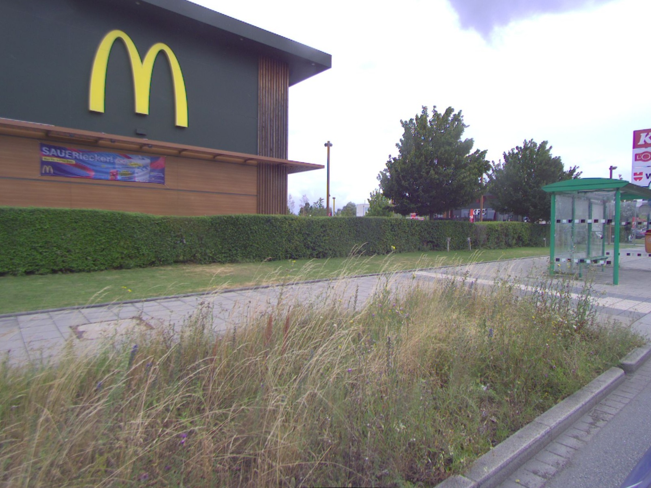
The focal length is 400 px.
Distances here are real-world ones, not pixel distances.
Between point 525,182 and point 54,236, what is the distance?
22.9 metres

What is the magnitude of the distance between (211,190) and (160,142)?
298 centimetres

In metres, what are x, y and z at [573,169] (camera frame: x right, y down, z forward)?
(14.85, -4.31, 23.45)

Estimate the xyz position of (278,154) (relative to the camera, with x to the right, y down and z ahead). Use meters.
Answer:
(-2.24, -4.14, 19.47)

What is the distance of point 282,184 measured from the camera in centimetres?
1971

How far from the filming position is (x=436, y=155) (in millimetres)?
17744

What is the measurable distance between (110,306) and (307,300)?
2.97 meters

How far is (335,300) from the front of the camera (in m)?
6.85

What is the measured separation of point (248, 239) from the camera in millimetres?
12005

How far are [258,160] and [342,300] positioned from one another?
43.5ft

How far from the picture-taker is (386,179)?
61.9 ft

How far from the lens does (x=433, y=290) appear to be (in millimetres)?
5779

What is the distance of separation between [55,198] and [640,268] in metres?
19.5

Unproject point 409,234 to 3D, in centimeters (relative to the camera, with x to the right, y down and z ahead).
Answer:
(349, -38, 1653)

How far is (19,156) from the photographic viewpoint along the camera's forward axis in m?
13.6

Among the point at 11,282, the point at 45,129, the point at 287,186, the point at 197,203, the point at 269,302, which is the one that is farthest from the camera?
the point at 287,186

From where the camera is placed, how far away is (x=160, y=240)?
1057 cm

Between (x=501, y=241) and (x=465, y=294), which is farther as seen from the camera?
(x=501, y=241)

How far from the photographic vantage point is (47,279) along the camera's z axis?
8.40m

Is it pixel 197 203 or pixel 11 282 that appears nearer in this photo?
pixel 11 282

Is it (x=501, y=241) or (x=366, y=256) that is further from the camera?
(x=501, y=241)

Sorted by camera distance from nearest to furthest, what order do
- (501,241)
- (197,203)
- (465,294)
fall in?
(465,294) → (197,203) → (501,241)

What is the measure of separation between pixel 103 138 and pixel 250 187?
6.09 m
